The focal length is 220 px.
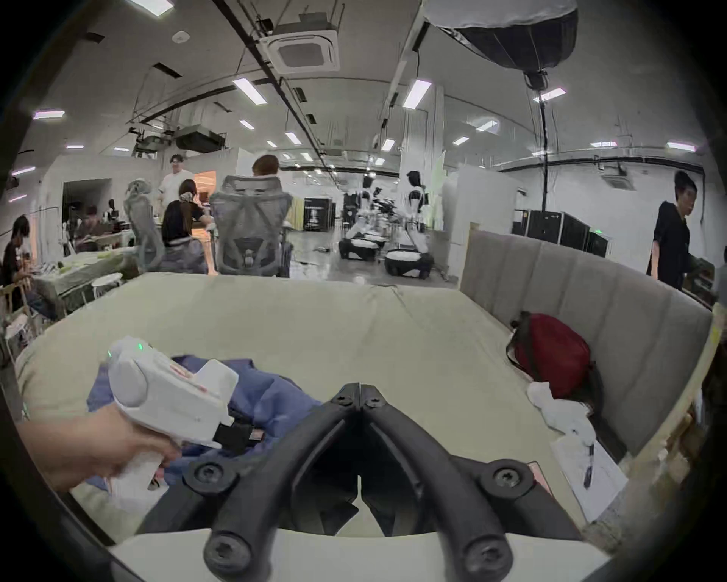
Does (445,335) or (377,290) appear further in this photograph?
(377,290)

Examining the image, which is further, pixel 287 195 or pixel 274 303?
pixel 287 195

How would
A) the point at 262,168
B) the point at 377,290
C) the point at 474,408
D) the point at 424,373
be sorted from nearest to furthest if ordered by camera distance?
1. the point at 474,408
2. the point at 424,373
3. the point at 377,290
4. the point at 262,168

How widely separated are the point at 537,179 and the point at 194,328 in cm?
884.6

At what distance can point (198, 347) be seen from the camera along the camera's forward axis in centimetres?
44.8

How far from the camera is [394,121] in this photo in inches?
215.67

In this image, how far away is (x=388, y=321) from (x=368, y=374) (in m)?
0.278

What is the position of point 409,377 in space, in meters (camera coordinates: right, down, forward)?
(0.104, 0.196, 0.460)

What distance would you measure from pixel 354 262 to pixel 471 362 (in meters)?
3.328

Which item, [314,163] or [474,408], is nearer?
[474,408]

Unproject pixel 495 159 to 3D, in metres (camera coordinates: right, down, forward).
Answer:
(5.058, -5.056, 6.273)

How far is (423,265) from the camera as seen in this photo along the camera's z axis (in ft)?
9.514

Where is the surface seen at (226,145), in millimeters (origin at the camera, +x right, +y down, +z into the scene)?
(-4658, -4979, 5269)

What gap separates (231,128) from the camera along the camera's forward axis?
4.984 metres

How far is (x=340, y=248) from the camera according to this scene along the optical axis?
3750 mm

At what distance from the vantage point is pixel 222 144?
497.7cm

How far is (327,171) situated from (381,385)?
814.4cm

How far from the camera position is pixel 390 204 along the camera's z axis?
268.3cm

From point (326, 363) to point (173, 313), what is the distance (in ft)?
1.985

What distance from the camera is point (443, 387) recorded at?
427mm

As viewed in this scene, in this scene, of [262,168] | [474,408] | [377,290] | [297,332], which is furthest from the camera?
[262,168]

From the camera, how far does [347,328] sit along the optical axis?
650mm

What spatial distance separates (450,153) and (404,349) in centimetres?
821.9
